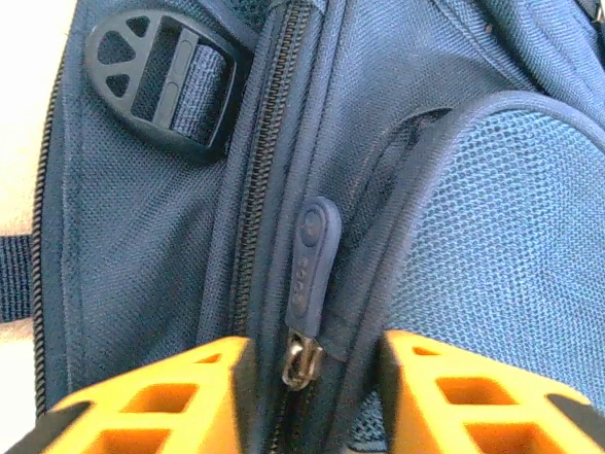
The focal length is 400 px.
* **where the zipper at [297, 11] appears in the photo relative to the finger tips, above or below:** above
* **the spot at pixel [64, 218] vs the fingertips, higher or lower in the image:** higher
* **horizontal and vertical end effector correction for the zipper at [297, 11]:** left 0.004 m and up 0.071 m
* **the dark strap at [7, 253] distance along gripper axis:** 0.026 m
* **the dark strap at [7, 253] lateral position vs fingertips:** left 0.087 m
